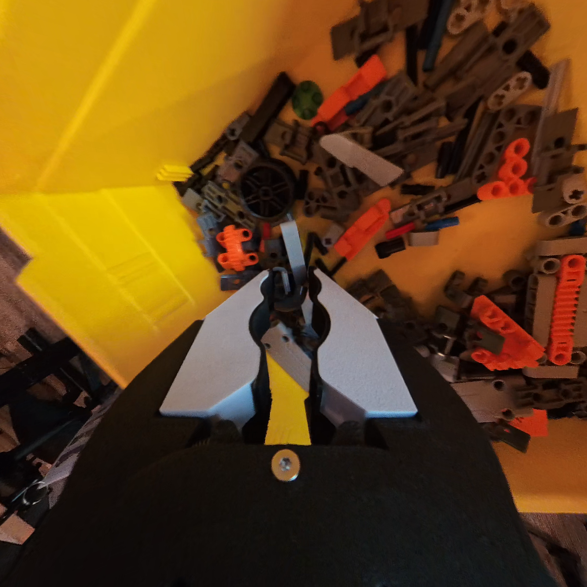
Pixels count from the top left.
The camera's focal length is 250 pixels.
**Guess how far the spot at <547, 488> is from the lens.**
About 14.5 centimeters.

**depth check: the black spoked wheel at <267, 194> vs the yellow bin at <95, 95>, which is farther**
The black spoked wheel.

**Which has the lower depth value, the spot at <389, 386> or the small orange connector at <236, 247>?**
The spot at <389, 386>.

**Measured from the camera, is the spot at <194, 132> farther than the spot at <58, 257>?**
Yes.

